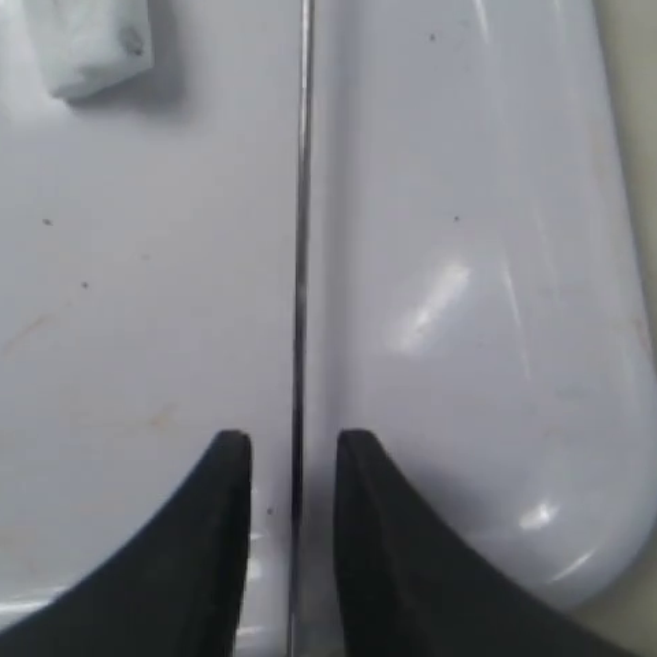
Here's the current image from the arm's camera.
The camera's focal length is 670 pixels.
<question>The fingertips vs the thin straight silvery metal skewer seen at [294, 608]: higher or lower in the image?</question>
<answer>higher</answer>
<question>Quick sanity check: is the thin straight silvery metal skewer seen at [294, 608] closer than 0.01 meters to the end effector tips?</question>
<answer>no</answer>
